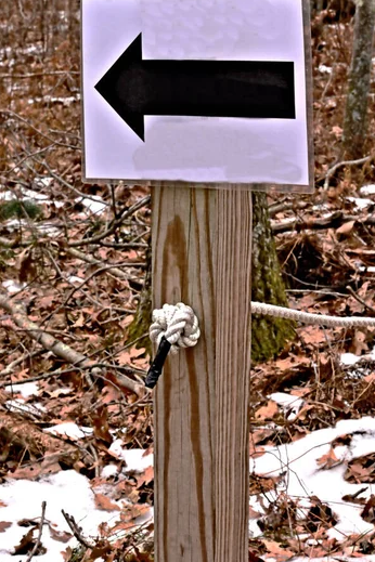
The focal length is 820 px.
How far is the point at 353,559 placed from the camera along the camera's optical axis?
8.85 ft

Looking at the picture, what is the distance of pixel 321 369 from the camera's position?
152 inches

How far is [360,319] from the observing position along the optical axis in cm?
248

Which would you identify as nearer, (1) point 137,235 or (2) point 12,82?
(1) point 137,235

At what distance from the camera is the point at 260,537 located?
2.88m

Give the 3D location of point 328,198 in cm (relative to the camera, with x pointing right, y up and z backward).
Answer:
(101, 59, -584)

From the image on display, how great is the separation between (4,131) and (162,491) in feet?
21.0

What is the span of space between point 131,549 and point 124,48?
5.82 ft

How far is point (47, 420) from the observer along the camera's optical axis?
3834mm

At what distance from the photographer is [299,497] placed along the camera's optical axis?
3.08 meters

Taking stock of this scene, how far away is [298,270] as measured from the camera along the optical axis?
5014 mm

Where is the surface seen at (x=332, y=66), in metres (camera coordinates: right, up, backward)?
(1.63, 2.42, -9.22)

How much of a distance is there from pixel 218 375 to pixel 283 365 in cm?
239

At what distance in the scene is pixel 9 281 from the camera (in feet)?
18.2

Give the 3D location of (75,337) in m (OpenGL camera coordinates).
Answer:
(-0.63, -0.31, -4.58)

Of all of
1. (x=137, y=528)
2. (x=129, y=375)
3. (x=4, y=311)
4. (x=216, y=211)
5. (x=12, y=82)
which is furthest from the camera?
(x=12, y=82)

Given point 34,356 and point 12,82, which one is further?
point 12,82

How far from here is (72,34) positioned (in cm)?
1033

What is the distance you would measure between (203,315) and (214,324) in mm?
29

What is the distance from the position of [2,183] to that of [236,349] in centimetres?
557

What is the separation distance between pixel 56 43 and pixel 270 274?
727cm

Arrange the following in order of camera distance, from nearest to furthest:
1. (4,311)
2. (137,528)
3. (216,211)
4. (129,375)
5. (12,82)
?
1. (216,211)
2. (137,528)
3. (129,375)
4. (4,311)
5. (12,82)

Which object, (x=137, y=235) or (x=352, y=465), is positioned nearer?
(x=352, y=465)
